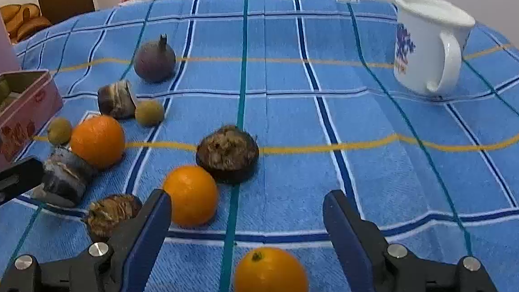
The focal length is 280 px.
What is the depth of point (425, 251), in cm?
12.5
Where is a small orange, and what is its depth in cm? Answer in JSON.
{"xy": [271, 280], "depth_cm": 10.2}
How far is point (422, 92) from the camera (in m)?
0.265
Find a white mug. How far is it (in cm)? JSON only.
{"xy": [432, 29], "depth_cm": 21.8}
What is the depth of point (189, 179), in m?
0.156
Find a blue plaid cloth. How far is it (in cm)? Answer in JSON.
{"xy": [299, 68], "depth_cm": 31.7}
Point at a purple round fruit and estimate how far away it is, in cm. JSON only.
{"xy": [156, 55], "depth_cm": 29.4}
